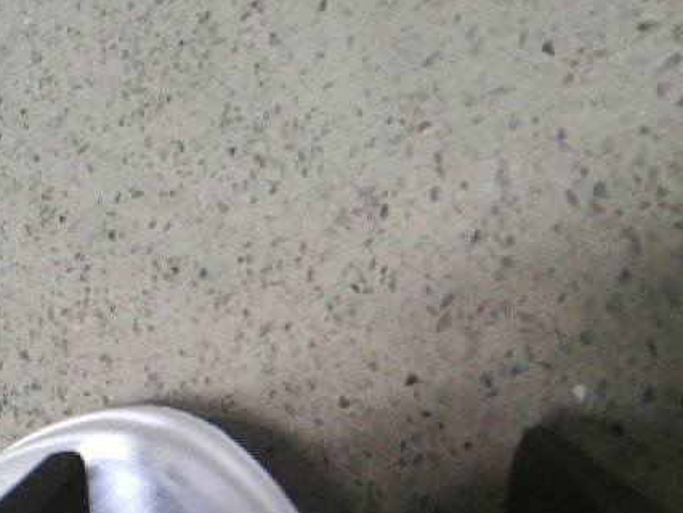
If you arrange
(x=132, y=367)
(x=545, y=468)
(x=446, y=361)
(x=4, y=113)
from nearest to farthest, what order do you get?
(x=545, y=468), (x=446, y=361), (x=132, y=367), (x=4, y=113)

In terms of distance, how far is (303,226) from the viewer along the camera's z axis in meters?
0.164

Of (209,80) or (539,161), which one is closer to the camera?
(539,161)

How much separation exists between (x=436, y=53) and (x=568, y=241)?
48 mm

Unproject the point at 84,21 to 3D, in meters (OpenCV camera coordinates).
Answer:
(-0.070, -0.064, 0.213)

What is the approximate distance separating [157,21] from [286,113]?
0.051 m

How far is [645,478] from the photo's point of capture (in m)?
0.124

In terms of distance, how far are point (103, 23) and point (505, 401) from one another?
14.6cm

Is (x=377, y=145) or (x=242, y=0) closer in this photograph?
(x=377, y=145)

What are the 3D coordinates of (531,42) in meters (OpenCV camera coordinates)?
(0.036, -0.040, 0.153)

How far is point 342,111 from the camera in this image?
168 mm

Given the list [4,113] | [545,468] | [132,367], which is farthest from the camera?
[4,113]

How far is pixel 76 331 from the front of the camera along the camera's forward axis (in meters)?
0.185

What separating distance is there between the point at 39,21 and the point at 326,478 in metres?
0.156

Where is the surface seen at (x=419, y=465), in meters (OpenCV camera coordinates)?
(0.014, 0.037, 0.140)

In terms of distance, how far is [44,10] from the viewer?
0.730ft

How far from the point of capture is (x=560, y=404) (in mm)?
132

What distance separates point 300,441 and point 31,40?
0.144m

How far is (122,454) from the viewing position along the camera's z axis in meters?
0.139

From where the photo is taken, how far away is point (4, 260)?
0.666 ft

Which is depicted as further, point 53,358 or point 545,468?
point 53,358

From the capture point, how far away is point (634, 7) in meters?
0.146

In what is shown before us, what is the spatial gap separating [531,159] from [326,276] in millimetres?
45
